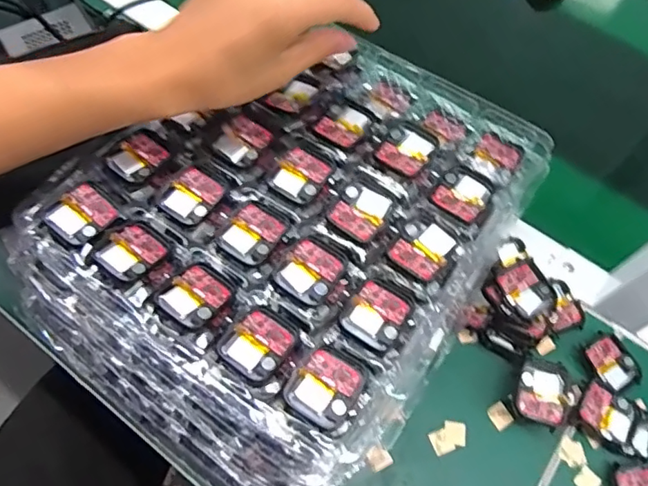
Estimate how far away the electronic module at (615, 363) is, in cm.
42.9
